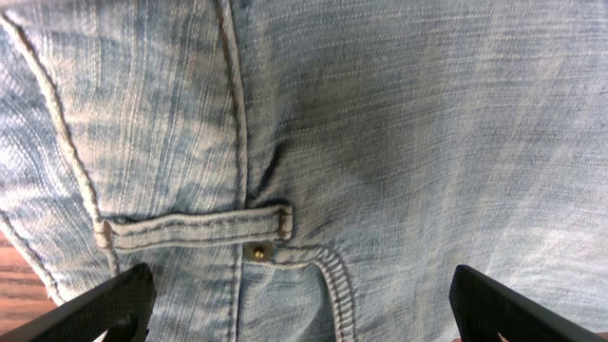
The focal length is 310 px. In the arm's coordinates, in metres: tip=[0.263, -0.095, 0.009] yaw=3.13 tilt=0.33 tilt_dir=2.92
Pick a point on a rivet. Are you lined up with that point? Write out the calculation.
Rivet: pixel (257, 253)
Where the gripper would land: (283, 236)
Error right in the image ≈ -0.009 m
Error up in the image ≈ -0.006 m
Image right, in the arm's axes = (cos(yaw), sin(yaw)) = (cos(3.13), sin(3.13)) = (-1.000, 0.012)
Image up, in the arm's axes = (-sin(yaw), cos(yaw)) = (-0.012, -1.000)
Move = error right · image right + error up · image up = -0.009 · (-1.000, 0.012) + (-0.006) · (-0.012, -1.000) = (0.009, 0.006) m
New position = tip + move = (0.263, -0.095) + (0.009, 0.006) = (0.272, -0.089) m
Distance to move = √(0.009² + 0.006²) = 0.011 m
Lined up (within 0.02 m)? 0.011 < 0.02, so yes
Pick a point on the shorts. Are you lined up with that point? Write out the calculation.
Shorts: pixel (381, 142)
Where the gripper would land: (283, 236)
Error right in the image ≈ 0.037 m
Error up in the image ≈ 0.031 m
Image right, in the arm's axes = (cos(yaw), sin(yaw)) = (cos(3.13), sin(3.13)) = (-1.000, 0.012)
Image up, in the arm's axes = (-sin(yaw), cos(yaw)) = (-0.012, -1.000)
Move = error right · image right + error up · image up = 0.037 · (-1.000, 0.012) + 0.031 · (-0.012, -1.000) = (-0.037, -0.031) m
New position = tip + move = (0.263, -0.095) + (-0.037, -0.031) = (0.226, -0.126) m
Distance to move = √((-0.037)² + (-0.031)²) = 0.048 m
Lined up (within 0.02 m)? 0.048 ≥ 0.02, so no
